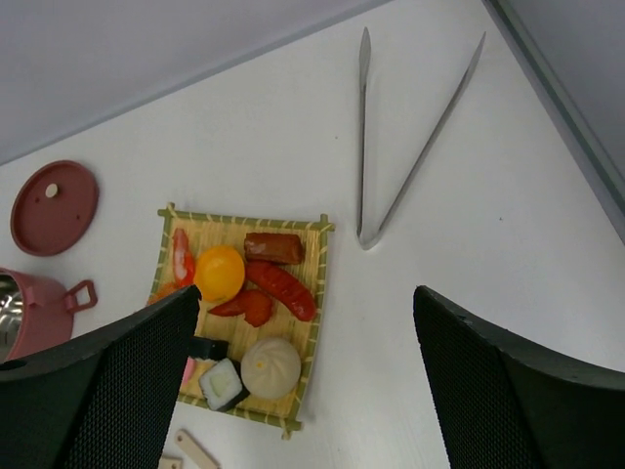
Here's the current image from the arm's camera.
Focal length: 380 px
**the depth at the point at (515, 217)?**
approximately 38.3 centimetres

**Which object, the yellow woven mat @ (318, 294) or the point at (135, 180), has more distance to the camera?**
the point at (135, 180)

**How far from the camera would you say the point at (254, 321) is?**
approximately 40.4 centimetres

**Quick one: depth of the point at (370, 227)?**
approximately 42.0 centimetres

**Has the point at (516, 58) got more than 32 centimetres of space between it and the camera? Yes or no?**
yes

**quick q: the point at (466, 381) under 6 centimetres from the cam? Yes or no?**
no

